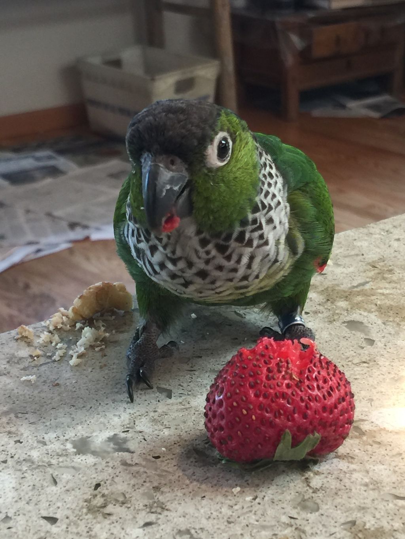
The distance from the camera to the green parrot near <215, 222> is 34.5 cm.
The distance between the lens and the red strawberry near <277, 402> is 33.6 cm.
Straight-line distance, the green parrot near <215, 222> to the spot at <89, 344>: 11.3 cm.
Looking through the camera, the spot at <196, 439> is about 37.0 cm away.
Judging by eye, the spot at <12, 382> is 41.0 cm from the camera.
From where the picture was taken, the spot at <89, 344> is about 43.1 cm away.
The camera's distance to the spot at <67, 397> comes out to 39.9 cm.
